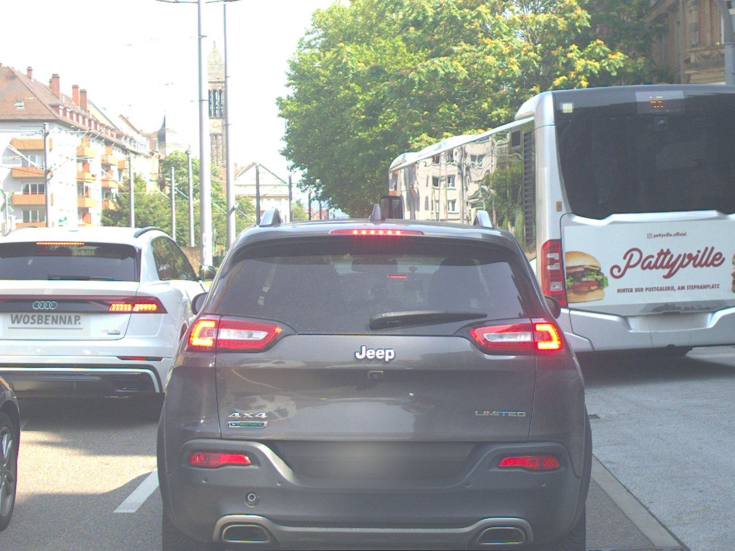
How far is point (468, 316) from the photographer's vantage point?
6.25m

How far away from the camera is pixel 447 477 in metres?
6.25

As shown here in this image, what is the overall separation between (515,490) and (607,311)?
31.6 feet

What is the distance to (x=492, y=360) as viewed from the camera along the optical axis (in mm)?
6098

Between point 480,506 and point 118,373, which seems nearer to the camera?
point 480,506

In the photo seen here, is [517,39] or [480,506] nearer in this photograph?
[480,506]

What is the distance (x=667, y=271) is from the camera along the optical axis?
1554 centimetres

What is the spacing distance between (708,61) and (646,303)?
156 feet

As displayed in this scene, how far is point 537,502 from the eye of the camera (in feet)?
20.0

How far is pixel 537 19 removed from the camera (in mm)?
62580

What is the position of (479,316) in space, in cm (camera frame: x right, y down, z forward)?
(44, 16, 624)

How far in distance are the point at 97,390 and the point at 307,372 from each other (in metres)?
6.82

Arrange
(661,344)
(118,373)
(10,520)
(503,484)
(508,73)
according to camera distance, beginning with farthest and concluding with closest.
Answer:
(508,73), (661,344), (118,373), (10,520), (503,484)

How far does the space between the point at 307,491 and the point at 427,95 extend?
57.8m

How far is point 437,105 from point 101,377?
194ft

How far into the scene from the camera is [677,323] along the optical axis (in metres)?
15.6

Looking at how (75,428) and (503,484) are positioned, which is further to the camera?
(75,428)

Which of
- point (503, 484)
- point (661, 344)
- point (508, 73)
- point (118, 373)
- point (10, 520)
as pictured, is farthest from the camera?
point (508, 73)

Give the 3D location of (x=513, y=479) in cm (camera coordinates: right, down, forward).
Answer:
(57, 79, 612)

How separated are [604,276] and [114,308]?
5.23 meters

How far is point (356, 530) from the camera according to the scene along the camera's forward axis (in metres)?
6.09

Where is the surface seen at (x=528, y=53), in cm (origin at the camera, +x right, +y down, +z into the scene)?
(638, -871, 6220)

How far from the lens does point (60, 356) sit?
12404 millimetres
